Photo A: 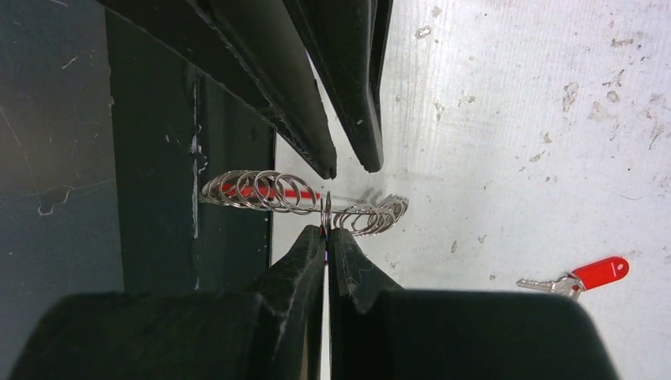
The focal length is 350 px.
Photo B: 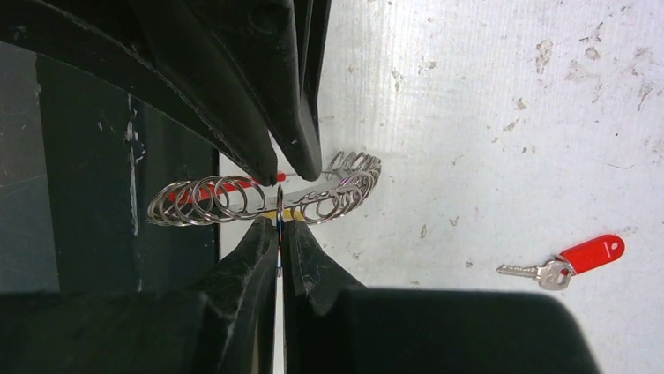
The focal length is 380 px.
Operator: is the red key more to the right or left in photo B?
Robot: Right
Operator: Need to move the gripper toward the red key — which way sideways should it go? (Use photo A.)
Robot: Right
